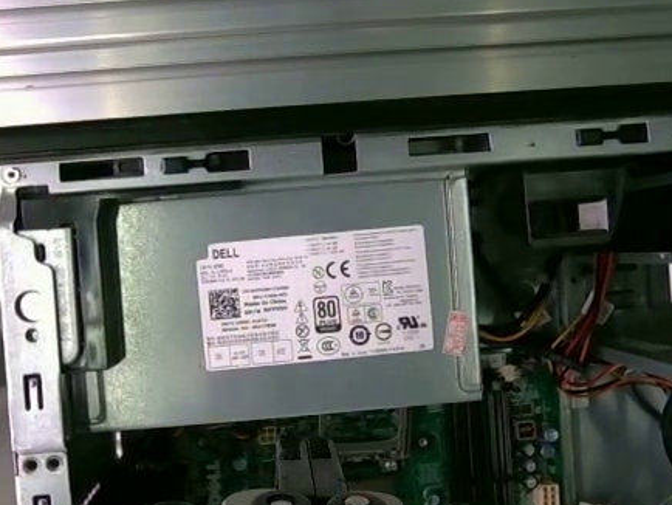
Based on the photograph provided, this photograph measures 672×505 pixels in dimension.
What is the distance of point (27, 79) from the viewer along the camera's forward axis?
1.137ft

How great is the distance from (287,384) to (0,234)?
0.104m

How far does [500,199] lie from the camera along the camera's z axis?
37.2 cm

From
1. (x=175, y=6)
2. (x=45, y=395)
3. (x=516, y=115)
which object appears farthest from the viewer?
(x=175, y=6)

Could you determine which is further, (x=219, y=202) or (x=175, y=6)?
(x=175, y=6)

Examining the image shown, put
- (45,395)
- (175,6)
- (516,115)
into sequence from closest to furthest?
(45,395) → (516,115) → (175,6)

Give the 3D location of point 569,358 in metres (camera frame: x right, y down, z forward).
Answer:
(0.121, 0.055, 0.329)

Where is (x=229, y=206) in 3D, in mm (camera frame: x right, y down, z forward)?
(-36, -15, 204)

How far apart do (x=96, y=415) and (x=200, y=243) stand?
0.068 metres

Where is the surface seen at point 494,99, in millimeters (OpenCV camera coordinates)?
(51, -50, 206)

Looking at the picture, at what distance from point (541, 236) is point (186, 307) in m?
0.124

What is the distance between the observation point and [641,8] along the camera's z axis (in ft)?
1.263

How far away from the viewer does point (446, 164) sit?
0.206 m

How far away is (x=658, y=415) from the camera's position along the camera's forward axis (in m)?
0.393

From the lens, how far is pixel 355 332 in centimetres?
20.9

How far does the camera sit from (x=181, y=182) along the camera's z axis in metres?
0.194

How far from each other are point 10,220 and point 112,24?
0.212 meters

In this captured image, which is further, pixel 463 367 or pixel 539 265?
pixel 539 265

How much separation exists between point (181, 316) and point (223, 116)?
0.220ft

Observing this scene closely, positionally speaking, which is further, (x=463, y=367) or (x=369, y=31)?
(x=369, y=31)

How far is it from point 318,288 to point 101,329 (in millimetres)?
72

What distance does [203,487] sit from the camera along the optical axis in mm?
342

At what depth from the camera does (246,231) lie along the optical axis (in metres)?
0.205
